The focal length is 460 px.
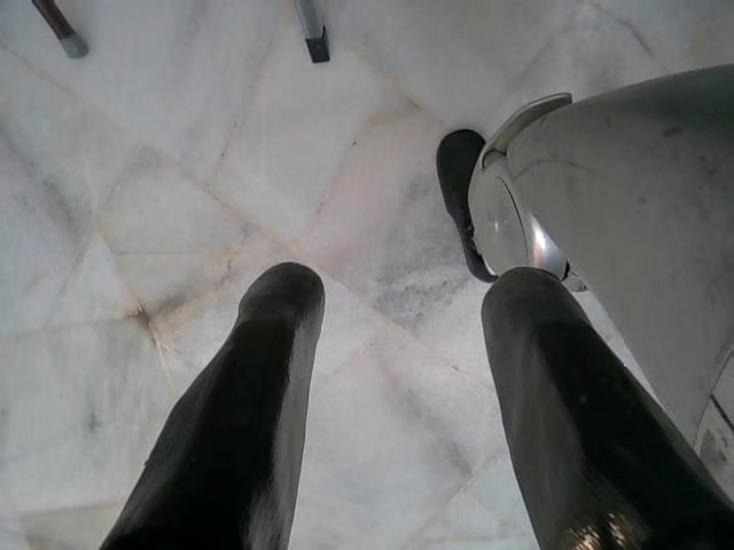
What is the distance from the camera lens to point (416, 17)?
52.6 centimetres

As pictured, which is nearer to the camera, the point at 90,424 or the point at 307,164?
the point at 307,164

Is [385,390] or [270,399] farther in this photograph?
[385,390]

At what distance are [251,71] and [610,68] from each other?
16.43 inches

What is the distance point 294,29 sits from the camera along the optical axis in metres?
0.541

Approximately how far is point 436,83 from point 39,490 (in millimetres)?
881

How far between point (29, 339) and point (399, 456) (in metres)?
0.577

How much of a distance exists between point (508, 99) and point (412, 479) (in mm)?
536

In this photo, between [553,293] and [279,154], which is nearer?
[553,293]

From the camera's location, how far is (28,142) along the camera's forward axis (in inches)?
24.01

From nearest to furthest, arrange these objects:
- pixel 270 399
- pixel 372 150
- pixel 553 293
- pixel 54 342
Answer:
pixel 270 399, pixel 553 293, pixel 372 150, pixel 54 342

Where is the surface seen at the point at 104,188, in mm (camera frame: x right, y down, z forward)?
(-347, -117, 614)

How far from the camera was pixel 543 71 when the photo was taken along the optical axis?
0.527m

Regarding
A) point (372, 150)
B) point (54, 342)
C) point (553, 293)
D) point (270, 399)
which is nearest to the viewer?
point (270, 399)

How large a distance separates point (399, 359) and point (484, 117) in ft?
1.080

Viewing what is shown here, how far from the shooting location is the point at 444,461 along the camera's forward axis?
0.667 meters

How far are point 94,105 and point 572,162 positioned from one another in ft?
2.032

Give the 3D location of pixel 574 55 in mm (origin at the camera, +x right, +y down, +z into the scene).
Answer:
(237, -250, 520)

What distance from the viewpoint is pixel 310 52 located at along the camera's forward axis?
21.17 inches

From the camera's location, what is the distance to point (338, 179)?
22.84 inches

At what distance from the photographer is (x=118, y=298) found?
653mm

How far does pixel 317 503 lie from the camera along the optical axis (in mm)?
709

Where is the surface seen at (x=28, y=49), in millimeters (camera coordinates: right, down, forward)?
(-422, -283, 578)
